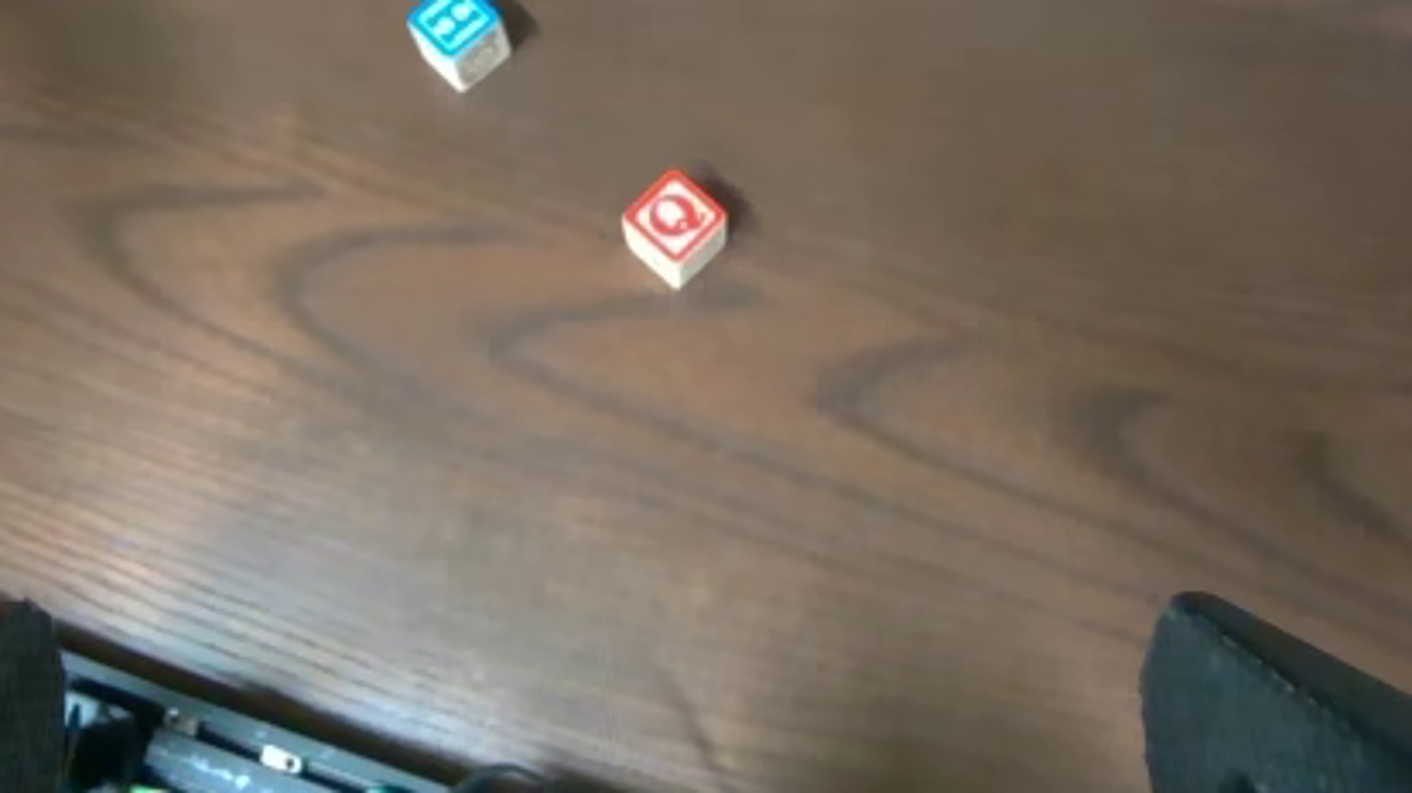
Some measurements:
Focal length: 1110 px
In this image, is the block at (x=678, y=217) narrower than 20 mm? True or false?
False.
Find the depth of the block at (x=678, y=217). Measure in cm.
The block at (x=678, y=217) sits about 43.5 cm away.
